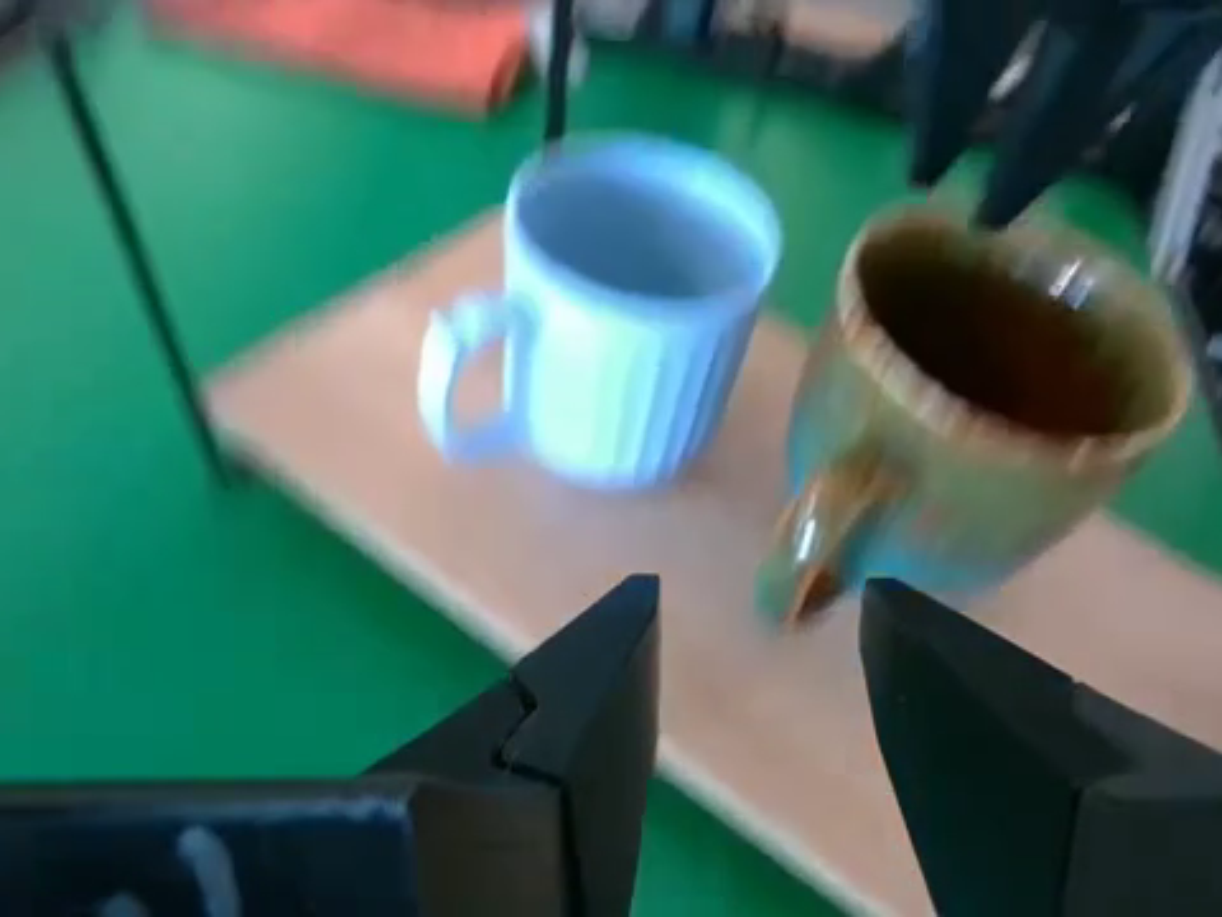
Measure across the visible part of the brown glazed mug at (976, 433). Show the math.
True size ≈ 9.4 cm
Edge pixels: (797, 397), (1134, 466)
Size in pixels = √((1134 − 797)² + (466 − 397)²) = 344 px
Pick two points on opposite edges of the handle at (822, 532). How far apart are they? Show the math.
True size ≈ 2.3 cm
Edge pixels: (786, 512), (857, 551)
Size in pixels = √((857 − 786)² + (551 − 512)²) = 81 px
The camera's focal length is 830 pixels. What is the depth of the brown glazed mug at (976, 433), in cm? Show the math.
Distance from the camera = focal length × true size ÷ size in pixels = 830 × 9.4 ÷ 344 = 22.7 cm
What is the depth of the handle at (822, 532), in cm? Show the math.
Distance from the camera = focal length × true size ÷ size in pixels = 830 × 2.3 ÷ 81 = 23.6 cm
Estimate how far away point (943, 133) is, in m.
0.265
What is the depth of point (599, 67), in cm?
62.4
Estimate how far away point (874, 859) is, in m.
0.245
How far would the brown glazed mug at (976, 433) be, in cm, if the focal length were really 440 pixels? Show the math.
Distance from the camera = focal length × true size ÷ size in pixels = 440 × 9.4 ÷ 344 = 12.0 cm
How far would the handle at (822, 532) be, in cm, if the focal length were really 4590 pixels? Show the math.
Distance from the camera = focal length × true size ÷ size in pixels = 4590 × 2.3 ÷ 81 = 130.3 cm
